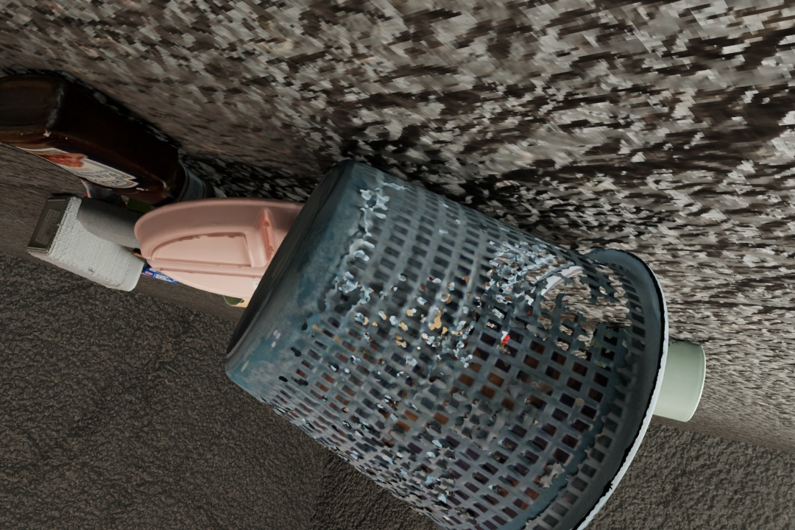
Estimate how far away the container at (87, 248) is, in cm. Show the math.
Endpoints: (39, 219), (144, 264)
Physical span: about 14.3 cm
Span in the image = sqrt((144 - 39)^2 + (264 - 219)^2) = 114 px
Focal length: about 680 px
Depth = focal length * physical span / span in the image = 680 * 14.3 / 114 = 85.3 cm
